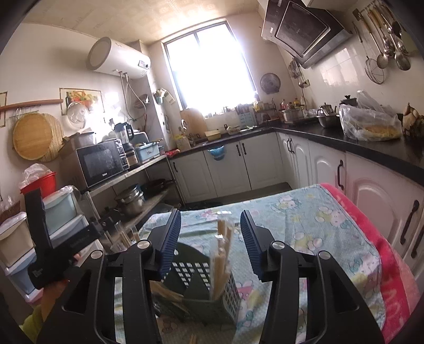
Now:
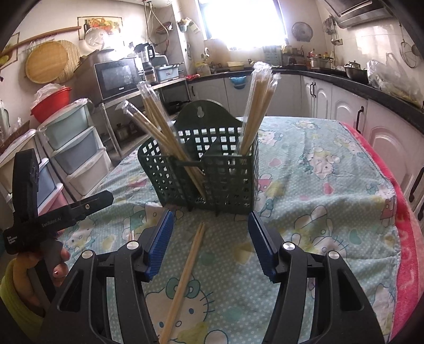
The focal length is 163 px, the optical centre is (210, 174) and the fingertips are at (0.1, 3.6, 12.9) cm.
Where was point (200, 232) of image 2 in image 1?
[192, 341]
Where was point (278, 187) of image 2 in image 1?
[258, 296]
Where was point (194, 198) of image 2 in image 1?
[184, 315]
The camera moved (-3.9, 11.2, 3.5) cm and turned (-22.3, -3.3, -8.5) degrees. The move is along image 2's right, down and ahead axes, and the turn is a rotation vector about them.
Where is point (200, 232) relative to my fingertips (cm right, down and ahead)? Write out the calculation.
Match in image 1: (192, 341)
Lens distortion: too large to triangulate
Depth by eye ≈ 22.5 cm
Right of the camera ≈ -1.5 cm
Down from the camera ≈ 8.4 cm
Offset = (right, down, depth) − fingertips = (-1.5, 8.4, 22.5) − (0.1, 3.6, 12.9) = (-1.6, 4.8, 9.6) cm
Between the fingers? no
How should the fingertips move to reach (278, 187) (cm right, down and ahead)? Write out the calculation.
Match in image 1: (258, 296)
Lens distortion: too large to triangulate
Depth by eye ≈ 26.3 cm
Right of the camera ≈ 11.6 cm
Down from the camera ≈ 2.2 cm
Offset = (right, down, depth) − fingertips = (11.6, 2.2, 26.3) − (0.1, 3.6, 12.9) = (11.5, -1.4, 13.4) cm
Between the fingers? no
